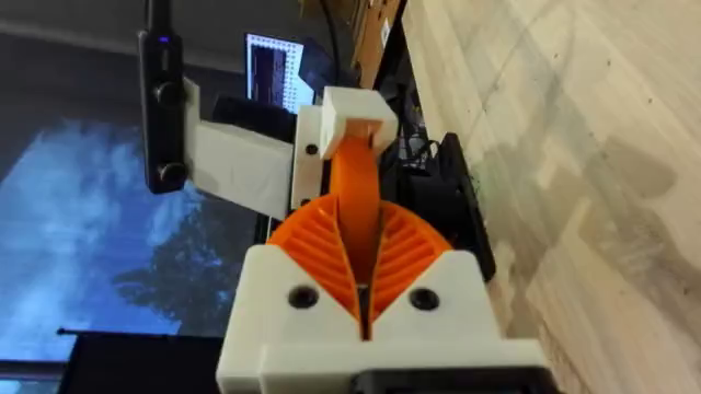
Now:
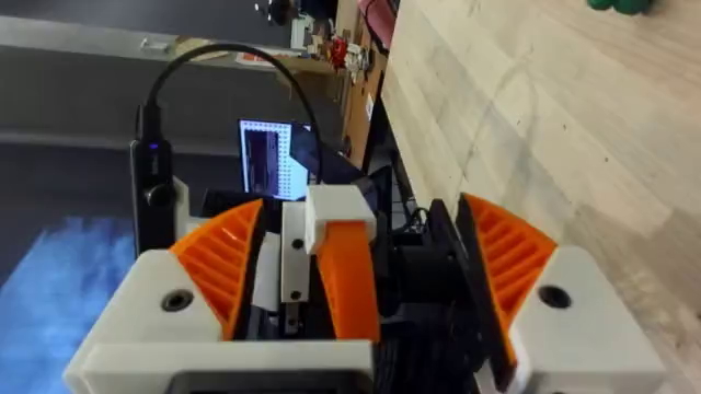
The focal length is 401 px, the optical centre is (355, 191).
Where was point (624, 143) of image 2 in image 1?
[674, 84]
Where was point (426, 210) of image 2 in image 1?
[438, 143]
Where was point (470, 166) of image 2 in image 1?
[492, 101]
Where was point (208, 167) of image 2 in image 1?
[211, 82]
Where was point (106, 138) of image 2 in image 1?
[105, 39]
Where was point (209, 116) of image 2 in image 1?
[214, 27]
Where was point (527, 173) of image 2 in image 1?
[555, 111]
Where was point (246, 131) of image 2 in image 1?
[253, 47]
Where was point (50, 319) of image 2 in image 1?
[51, 216]
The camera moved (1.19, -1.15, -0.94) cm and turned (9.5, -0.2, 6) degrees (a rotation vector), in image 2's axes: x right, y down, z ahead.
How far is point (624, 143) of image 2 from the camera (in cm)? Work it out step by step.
In image 1: (674, 84)
Lens distortion: small
With the camera's turn undone = (674, 84) rotated by (-9.5, 0.2, -6) degrees = (656, 121)
Parallax in x = 656 - 624 = 32 px
Pixels from centre = 656 - 355 = 301 px
Depth = (focal length × move right - pixels from centre × move ahead) / parallax = (401 × 1.19 - 301 × (-0.94)) / 32 = (477.19 - (-282.94)) / 32 = 760.13 / 32 = 23.8 cm
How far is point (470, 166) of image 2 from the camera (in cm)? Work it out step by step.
In image 1: (492, 101)
Lens distortion: small
With the camera's turn undone = (492, 101) rotated by (-9.5, 0.2, -6) degrees = (484, 155)
Parallax in x = 484 - 470 = 14 px
Pixels from centre = 484 - 355 = 129 px
Depth = (focal length × move right - pixels from centre × move ahead) / parallax = (401 × 1.19 - 129 × (-0.94)) / 14 = (477.19 - (-121.26)) / 14 = 598.45 / 14 = 42.7 cm
